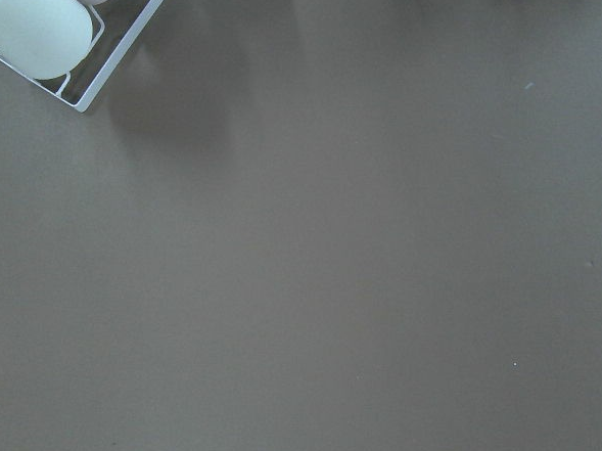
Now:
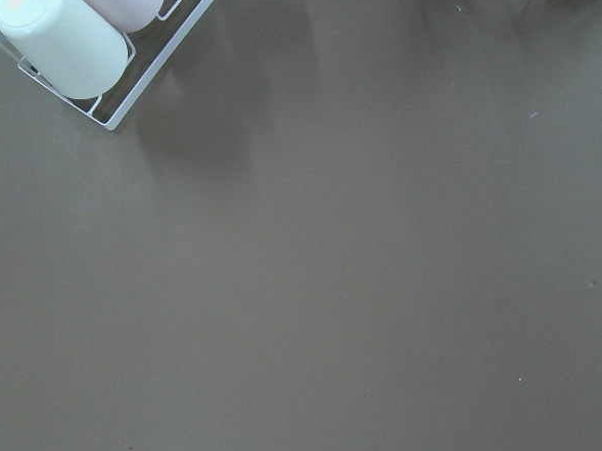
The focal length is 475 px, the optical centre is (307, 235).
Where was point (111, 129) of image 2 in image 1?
[82, 110]
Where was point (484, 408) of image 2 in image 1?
[479, 394]
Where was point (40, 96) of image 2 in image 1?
[6, 77]
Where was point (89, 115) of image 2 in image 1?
[58, 96]
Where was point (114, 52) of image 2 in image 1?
[78, 27]
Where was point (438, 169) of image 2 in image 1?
[429, 145]
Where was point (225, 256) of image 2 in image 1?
[207, 242]
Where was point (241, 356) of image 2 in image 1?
[227, 346]
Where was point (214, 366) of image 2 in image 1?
[198, 358]
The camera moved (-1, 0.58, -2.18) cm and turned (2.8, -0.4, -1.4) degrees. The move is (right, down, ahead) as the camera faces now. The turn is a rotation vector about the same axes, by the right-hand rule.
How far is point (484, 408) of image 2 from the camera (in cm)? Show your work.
Match in image 1: (479, 394)
Lens distortion: small
With the camera's turn undone = (479, 394) rotated by (-2.8, 0.4, 1.4) degrees = (482, 425)
Parallax in y = 425 - 408 = 17 px
Pixels from centre = 425 - 235 = 190 px
Depth = (focal length × move down - pixels from centre × move ahead) / parallax = (475 × 0.58 - 190 × (-2.18)) / 17 = (275.5 - (-414.2)) / 17 = 689.7 / 17 = 40.6 cm
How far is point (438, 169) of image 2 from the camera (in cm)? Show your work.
Match in image 1: (429, 145)
Lens distortion: small
With the camera's turn undone = (429, 145) rotated by (-2.8, 0.4, 1.4) degrees = (433, 172)
Parallax in x = 433 - 438 = -5 px, too small to triangulate
Depth by eye ≈ 45.3 cm
